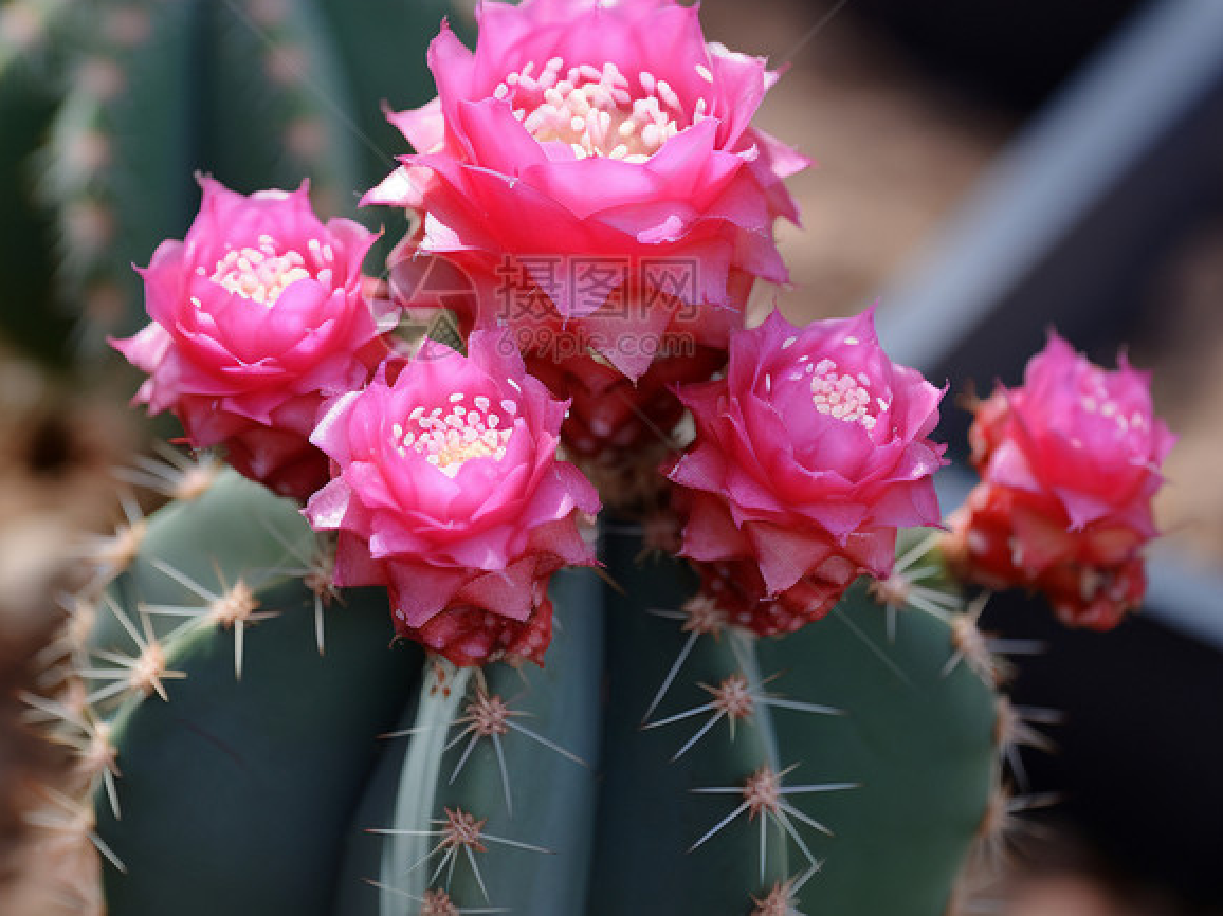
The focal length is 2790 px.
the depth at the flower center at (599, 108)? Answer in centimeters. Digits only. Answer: 29.1
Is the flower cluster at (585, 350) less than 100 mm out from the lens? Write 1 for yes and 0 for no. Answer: 0
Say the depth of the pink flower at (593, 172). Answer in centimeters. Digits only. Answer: 27.2
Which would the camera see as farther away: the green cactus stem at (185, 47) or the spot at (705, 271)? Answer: green cactus stem at (185, 47)
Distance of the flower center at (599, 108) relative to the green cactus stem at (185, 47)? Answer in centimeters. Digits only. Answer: 15.3
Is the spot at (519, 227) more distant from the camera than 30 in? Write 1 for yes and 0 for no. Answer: 0
